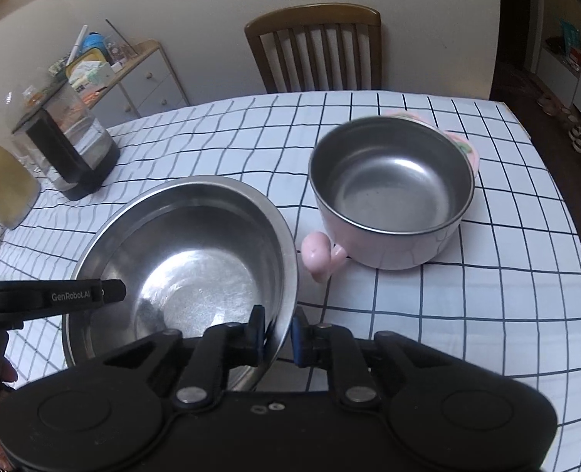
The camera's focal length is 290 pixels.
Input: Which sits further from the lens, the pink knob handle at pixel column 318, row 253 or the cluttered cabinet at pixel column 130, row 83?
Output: the cluttered cabinet
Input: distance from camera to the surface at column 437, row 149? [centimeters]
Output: 20.9 cm
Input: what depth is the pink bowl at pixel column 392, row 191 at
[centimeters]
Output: 23.6 cm
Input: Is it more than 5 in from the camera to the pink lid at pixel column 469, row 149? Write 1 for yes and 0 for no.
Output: 1
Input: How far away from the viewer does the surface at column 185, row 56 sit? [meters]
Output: 0.936 m
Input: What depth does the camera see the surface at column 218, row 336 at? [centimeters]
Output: 8.6 cm
